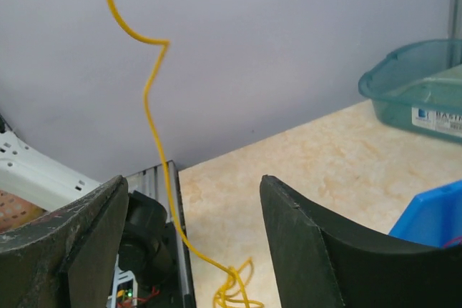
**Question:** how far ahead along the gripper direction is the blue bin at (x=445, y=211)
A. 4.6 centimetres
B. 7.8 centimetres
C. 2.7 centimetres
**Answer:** B. 7.8 centimetres

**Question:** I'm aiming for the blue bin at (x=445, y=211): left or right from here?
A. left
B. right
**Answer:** B. right

